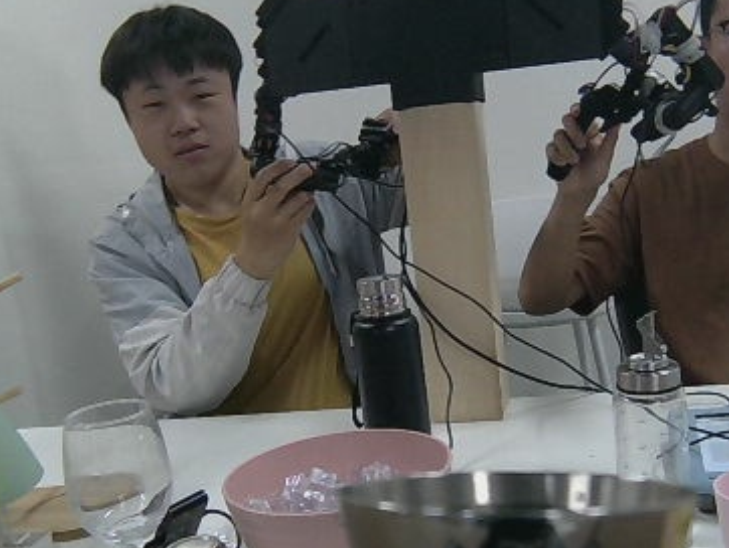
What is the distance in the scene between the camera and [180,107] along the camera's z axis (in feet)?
4.286

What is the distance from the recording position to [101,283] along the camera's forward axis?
4.734 feet

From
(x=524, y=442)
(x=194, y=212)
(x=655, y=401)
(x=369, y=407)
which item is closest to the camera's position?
(x=655, y=401)

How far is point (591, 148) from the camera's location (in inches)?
47.93

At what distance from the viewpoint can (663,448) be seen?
733 mm

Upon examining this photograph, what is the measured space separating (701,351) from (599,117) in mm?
484

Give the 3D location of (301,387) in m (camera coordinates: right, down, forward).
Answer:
(-0.097, 0.175, 1.440)

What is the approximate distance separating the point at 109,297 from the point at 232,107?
339 millimetres

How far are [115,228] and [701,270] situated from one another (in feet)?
2.988

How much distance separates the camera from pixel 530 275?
1420mm

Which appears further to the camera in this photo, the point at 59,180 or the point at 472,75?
the point at 59,180

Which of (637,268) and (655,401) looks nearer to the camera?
(655,401)

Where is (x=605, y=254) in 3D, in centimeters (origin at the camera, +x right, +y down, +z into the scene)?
(39.1, -3.2, 150.5)

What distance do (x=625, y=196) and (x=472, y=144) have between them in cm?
50.9

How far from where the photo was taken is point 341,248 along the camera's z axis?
1.434m

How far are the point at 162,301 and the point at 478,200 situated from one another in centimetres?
52.7

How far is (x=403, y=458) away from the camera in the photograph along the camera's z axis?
0.848 meters

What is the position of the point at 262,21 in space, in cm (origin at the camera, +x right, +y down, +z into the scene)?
(-12.0, -30.2, 116.0)

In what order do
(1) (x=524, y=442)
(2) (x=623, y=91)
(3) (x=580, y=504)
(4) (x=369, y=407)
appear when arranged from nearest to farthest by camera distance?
(3) (x=580, y=504) < (4) (x=369, y=407) < (1) (x=524, y=442) < (2) (x=623, y=91)

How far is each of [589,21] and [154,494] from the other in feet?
2.325

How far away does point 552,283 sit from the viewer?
1.400m

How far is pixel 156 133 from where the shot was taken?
4.365ft
